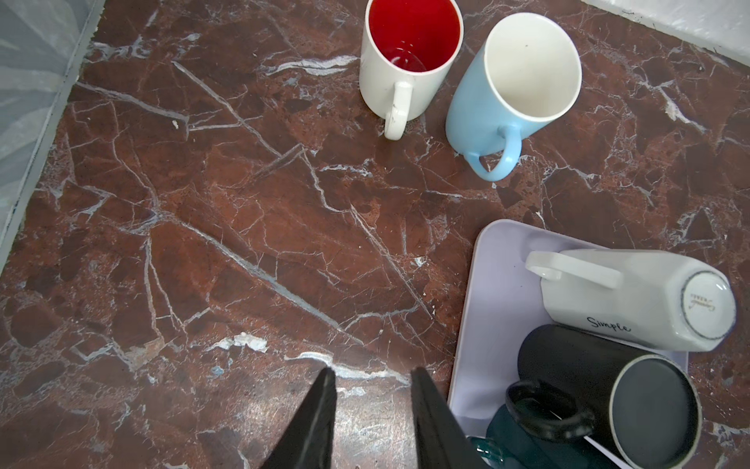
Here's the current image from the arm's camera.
Input: What's the straight-line gap from fingertip to the white mug located at column 633, row 304?
Output: The white mug located at column 633, row 304 is 22.7cm away.
